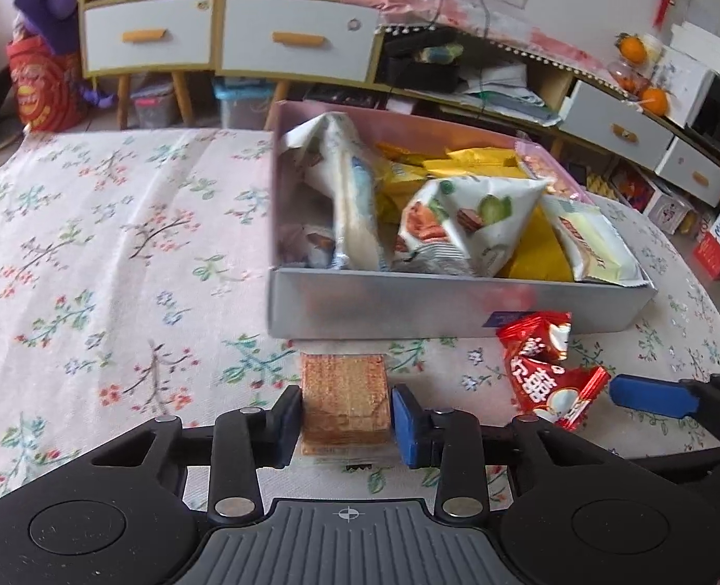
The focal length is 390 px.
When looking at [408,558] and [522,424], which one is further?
[522,424]

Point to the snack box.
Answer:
[454, 305]

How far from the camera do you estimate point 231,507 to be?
5.8 centimetres

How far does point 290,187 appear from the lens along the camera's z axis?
0.265 meters

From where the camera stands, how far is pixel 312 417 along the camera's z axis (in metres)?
0.130

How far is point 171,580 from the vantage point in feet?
0.127

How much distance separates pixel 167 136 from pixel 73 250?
0.517 ft

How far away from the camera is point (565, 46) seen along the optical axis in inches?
32.73

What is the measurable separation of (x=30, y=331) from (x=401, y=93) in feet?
3.140

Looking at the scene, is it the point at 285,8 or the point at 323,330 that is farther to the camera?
the point at 285,8

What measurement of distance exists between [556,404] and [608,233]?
0.452ft

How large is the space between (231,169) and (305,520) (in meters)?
0.280

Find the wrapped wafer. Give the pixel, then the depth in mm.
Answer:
(345,398), 136 mm

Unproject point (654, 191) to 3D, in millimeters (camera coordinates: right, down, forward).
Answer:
(1105, -384, 1111)

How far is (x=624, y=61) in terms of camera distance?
942 millimetres

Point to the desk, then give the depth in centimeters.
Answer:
(90, 253), 20.2 centimeters

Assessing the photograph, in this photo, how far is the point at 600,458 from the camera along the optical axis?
0.229 feet

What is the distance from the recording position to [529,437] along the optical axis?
3.29 inches

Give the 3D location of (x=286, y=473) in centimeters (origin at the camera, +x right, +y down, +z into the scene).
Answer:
(-3.0, 7.4, 14.6)

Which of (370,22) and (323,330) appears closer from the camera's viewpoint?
(323,330)
